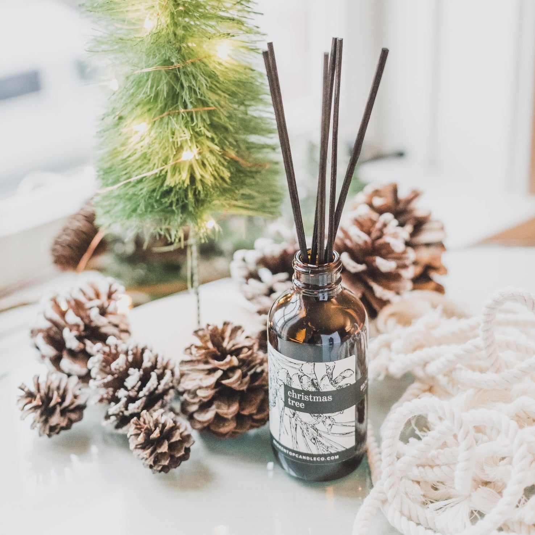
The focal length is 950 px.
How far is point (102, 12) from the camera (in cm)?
53.6
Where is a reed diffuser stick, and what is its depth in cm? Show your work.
Pixel: (323, 150)
Endpoints: (319, 264), (333, 37)
Size in pixels = sqrt((333 - 319)^2 + (264 - 37)^2) = 227 px
Physical size: about 10.8 cm
Depth = focal length * physical size / size in pixels = 950 * 10.8 / 227 = 45.2 cm
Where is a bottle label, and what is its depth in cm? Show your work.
Pixel: (313, 407)
Endpoints: (302, 361), (326, 461)
Size in pixels = sqrt((326 - 302)^2 + (461 - 361)^2) = 103 px
Physical size: about 5.3 cm
Depth = focal length * physical size / size in pixels = 950 * 5.3 / 103 = 48.9 cm
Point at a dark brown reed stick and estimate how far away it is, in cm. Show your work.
Pixel: (335, 151)
Endpoints: (328, 260), (339, 39)
Size in pixels = sqrt((339 - 328)^2 + (260 - 39)^2) = 221 px
Physical size: about 10.7 cm
Depth = focal length * physical size / size in pixels = 950 * 10.7 / 221 = 46.0 cm
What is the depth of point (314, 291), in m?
0.48
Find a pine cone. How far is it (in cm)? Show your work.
Pixel: (224, 381)
Endpoints: (219, 327), (230, 436)
Size in pixels = sqrt((230 - 219)^2 + (436 - 327)^2) = 110 px
Physical size: about 6.1 cm
Depth = focal length * physical size / size in pixels = 950 * 6.1 / 110 = 52.7 cm
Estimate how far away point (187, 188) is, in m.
0.56
